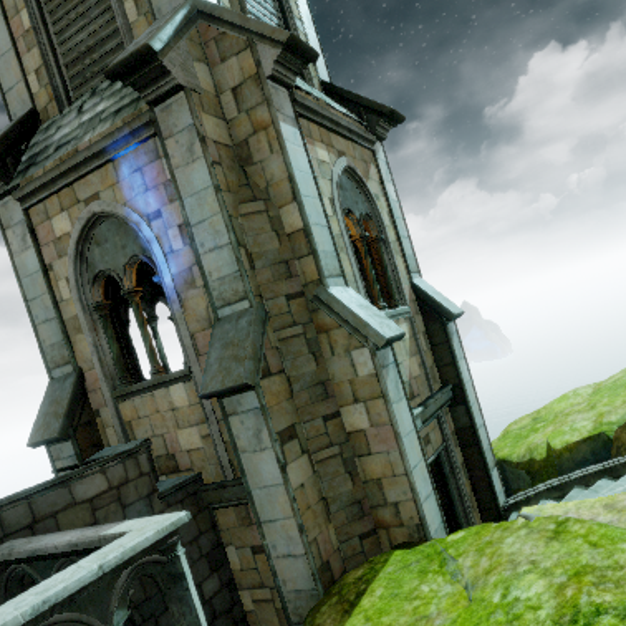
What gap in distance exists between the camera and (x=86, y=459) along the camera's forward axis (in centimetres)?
988

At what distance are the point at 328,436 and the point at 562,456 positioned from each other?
20.8 ft

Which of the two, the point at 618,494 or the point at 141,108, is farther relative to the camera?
the point at 141,108

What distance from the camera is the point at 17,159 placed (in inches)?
424

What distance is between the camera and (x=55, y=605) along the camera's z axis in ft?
13.3

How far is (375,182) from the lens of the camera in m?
11.9

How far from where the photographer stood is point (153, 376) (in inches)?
377

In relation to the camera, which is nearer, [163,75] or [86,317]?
[163,75]

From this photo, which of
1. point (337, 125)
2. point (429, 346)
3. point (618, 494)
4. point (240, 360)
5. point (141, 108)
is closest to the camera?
point (618, 494)

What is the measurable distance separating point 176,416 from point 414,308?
18.2 ft

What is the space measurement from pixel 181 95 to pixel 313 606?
7.79 m

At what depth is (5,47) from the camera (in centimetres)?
1162

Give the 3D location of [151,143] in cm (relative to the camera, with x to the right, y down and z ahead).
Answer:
(-246, -263, 901)

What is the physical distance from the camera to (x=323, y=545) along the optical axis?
313 inches

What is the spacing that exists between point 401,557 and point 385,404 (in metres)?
2.25

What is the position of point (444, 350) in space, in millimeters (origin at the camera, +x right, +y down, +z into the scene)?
(3052, 880, 11807)

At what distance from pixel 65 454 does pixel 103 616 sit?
6269 mm

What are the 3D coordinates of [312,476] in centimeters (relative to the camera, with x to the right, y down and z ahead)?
(2, 259, 823)

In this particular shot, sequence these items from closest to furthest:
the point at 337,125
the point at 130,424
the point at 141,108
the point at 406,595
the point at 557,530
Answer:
the point at 557,530 → the point at 406,595 → the point at 141,108 → the point at 130,424 → the point at 337,125

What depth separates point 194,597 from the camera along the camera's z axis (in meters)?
4.99

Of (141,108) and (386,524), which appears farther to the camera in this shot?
(141,108)

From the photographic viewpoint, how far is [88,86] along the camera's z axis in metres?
10.7

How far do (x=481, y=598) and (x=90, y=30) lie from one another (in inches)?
440
